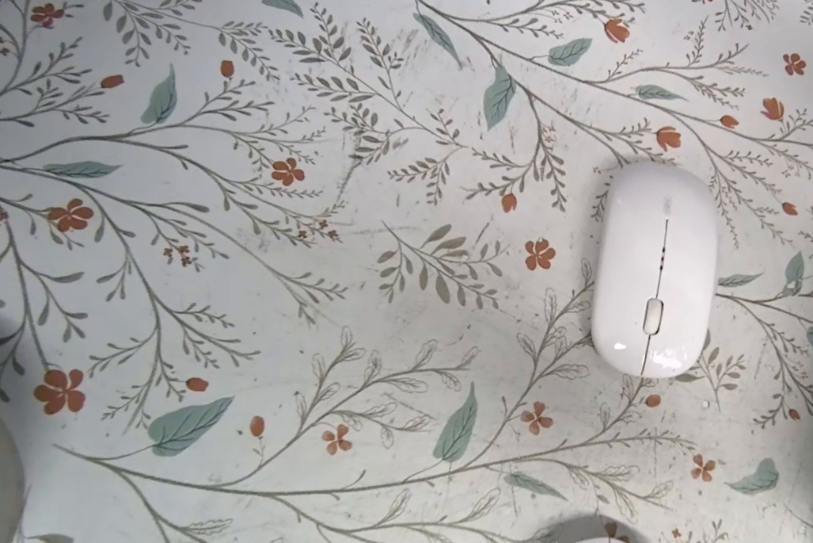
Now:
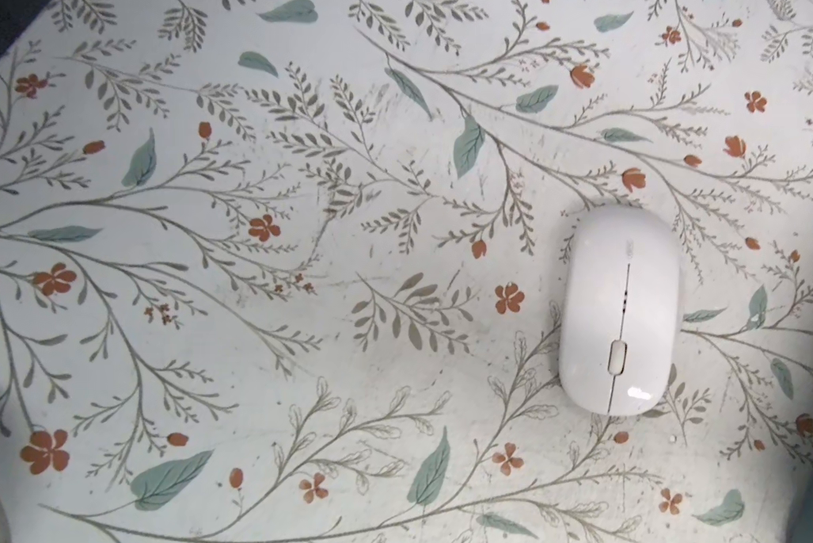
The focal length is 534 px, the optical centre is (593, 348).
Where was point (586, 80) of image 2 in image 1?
[620, 34]
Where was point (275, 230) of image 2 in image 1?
[298, 174]
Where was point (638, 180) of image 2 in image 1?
[673, 139]
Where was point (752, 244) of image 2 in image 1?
[789, 209]
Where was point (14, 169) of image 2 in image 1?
[29, 100]
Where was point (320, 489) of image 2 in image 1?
[343, 441]
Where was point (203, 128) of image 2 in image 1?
[226, 66]
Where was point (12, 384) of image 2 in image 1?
[26, 321]
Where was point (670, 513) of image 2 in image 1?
[702, 480]
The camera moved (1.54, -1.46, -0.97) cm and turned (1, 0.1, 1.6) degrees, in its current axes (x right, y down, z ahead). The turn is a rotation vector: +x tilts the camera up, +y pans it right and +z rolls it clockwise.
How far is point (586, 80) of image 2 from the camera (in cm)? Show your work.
Same point in image 1: (620, 34)
Lens distortion: small, but non-square pixels can throw off triangulation
Estimated depth: about 33.4 cm
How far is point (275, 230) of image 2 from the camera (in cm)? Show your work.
Same point in image 1: (298, 174)
Lens distortion: small, but non-square pixels can throw off triangulation
Estimated depth: about 27.2 cm
